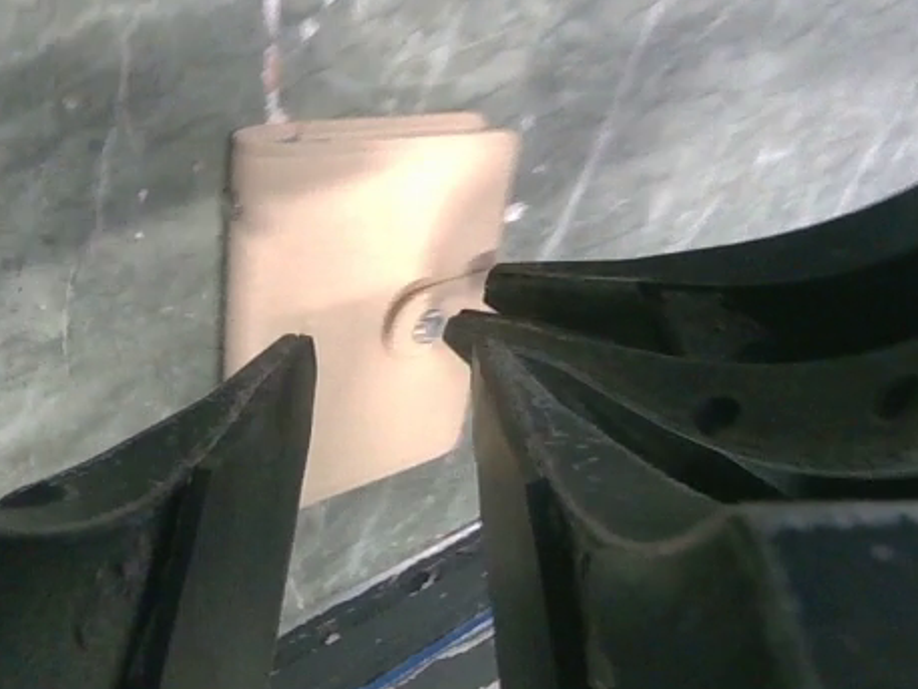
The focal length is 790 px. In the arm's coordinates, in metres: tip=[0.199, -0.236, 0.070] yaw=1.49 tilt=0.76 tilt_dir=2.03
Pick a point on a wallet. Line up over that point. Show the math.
Wallet: pixel (368, 221)
Going straight down, the gripper lands at: (292, 256)
Offset right in the image ≈ 0.020 m
Offset up in the image ≈ 0.004 m
Image right, in the arm's axes = (cos(yaw), sin(yaw)) = (cos(1.49), sin(1.49)) = (0.081, 0.997)
Image up, in the arm's axes = (-sin(yaw), cos(yaw)) = (-0.997, 0.081)
Move = offset right × image right + offset up × image up = 0.020 × (0.081, 0.997) + 0.004 × (-0.997, 0.081) = (-0.002, 0.020) m
New position = tip + move = (0.199, -0.236) + (-0.002, 0.020) = (0.197, -0.216) m
Distance to move = √((-0.002)² + 0.020²) = 0.02010 m
Lined up to begin with (within 0.02 m)? 0.02010 ≥ 0.02, so no
